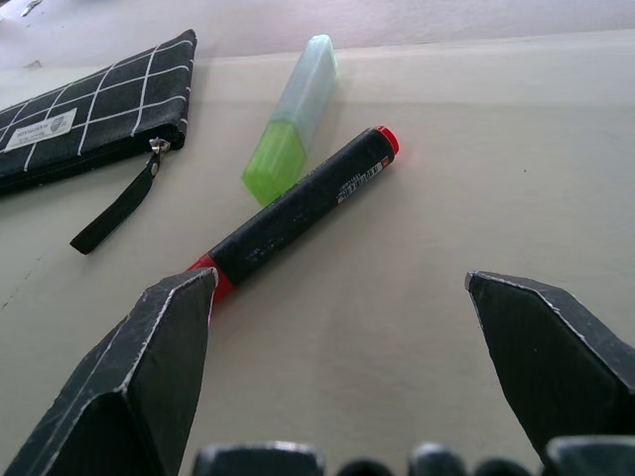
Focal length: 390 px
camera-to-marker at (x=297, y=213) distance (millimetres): 159
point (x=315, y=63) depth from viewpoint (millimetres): 203
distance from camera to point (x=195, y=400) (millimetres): 77
